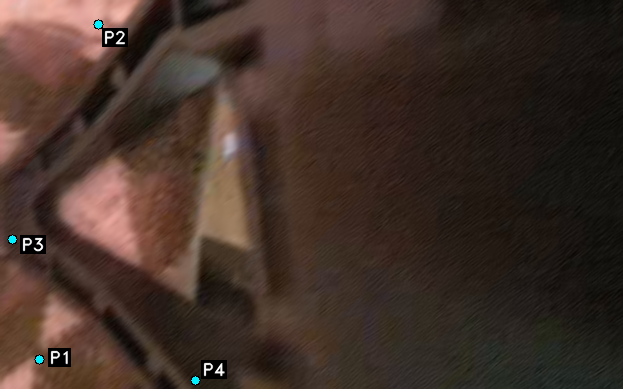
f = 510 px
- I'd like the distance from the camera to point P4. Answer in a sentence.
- The camera sees point P4 at a depth of 6.2 centimetres.
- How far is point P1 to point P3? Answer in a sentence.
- The distance from point P1 to point P3 is 2.2 centimetres.
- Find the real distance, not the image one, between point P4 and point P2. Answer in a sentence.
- Point P4 and point P2 are 7.6 centimetres apart.
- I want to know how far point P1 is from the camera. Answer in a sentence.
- Point P1 sits 9.0 centimetres from the camera.
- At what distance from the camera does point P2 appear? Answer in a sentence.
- In this image, the depth of point P2 is roughly 10.2 centimetres.
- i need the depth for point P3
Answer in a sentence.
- The camera sees point P3 at a depth of 9.1 centimetres.
